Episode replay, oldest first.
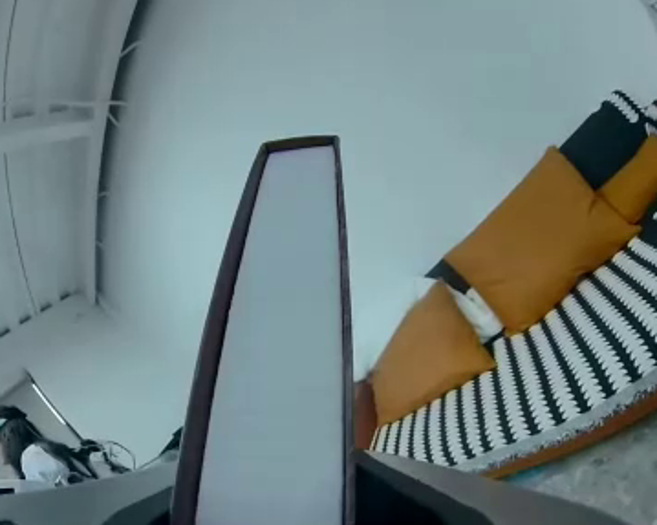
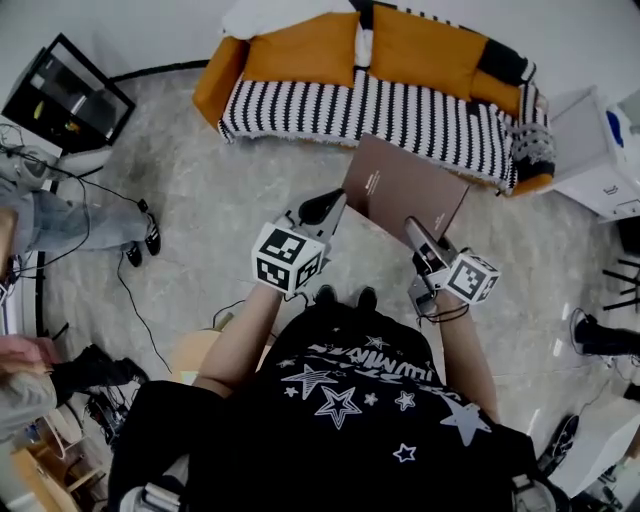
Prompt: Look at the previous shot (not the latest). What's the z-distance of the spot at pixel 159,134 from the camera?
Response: 144.1cm

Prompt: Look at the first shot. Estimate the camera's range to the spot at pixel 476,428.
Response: 63.7cm

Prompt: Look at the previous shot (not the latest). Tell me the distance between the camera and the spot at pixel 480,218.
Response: 103.3cm

